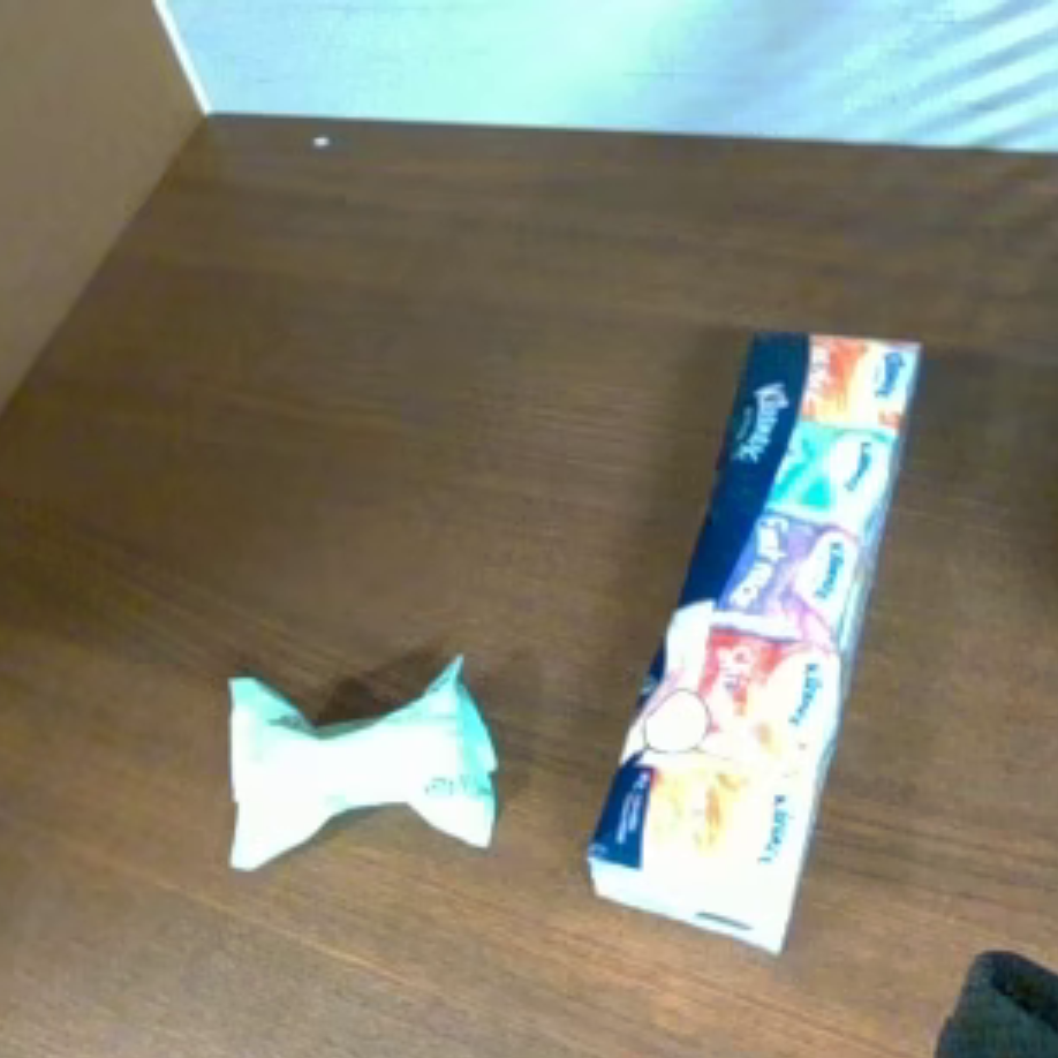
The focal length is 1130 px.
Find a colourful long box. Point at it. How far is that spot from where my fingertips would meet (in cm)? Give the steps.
Where the fingertips would meet: pixel (393, 1023), depth ≈ 9.5 cm
Colourful long box: pixel (696, 852), depth ≈ 40.5 cm
Ahead = object depth - fingertip depth = 40.5 - 9.5 = 31.0 cm
Right of the fingertips ≈ 10.6 cm
Down from the fingertips ≈ 4.8 cm
Total distance = sqrt(ahead^2 + right^2 + down^2) = sqrt(31.0^2 + 10.6^2 + 4.8^2) = 33.1 cm
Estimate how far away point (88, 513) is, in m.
0.649
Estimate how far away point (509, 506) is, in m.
0.573
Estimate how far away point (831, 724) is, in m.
0.421
